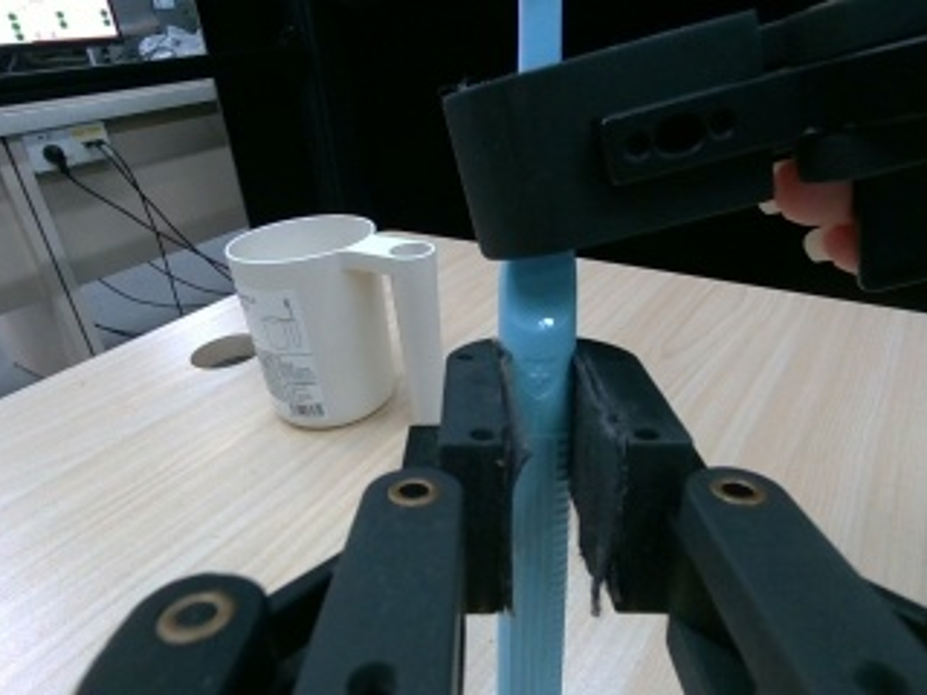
the white mug located at (308, 262) camera range (m):
0.290
the white mug located at (308, 262)_width (m):
0.096
measured depth of the handle located at (398, 256) (m):
0.287
